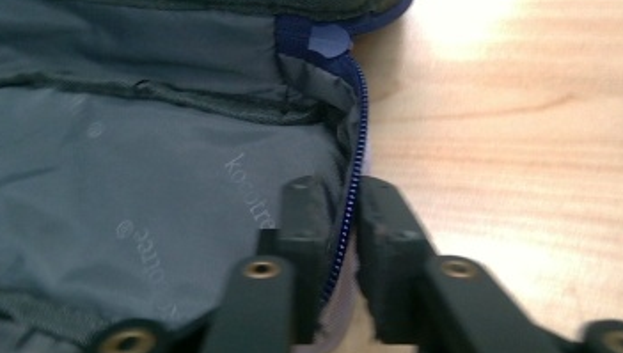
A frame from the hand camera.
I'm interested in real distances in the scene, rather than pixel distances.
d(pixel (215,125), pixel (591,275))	142 millimeters
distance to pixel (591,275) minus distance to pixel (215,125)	-32 millimeters
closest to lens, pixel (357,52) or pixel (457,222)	pixel (457,222)
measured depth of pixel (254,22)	136 millimeters
